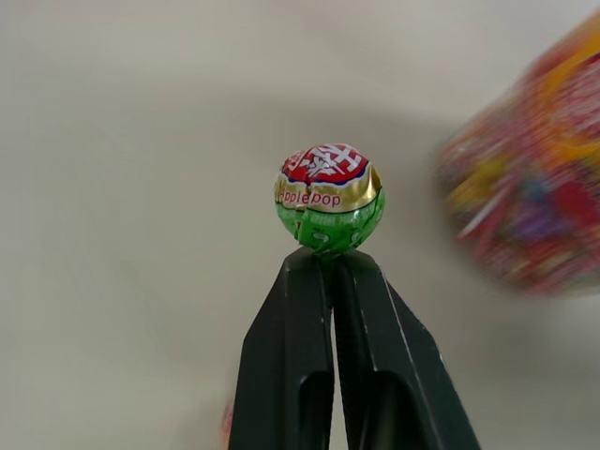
Query: In three-dimensional space, how far apart are the green lollipop at <328, 199> and the spot at <342, 279>, in cm? Round it.
Result: 2
Query: Judging from the image, how far is the spot at <327, 205> from the spot at <319, 289>, in cm? Round it.
Result: 2
Query: Tell me the distance between the camera and the spot at <384, 305>. (in cm) Round it.
Result: 7
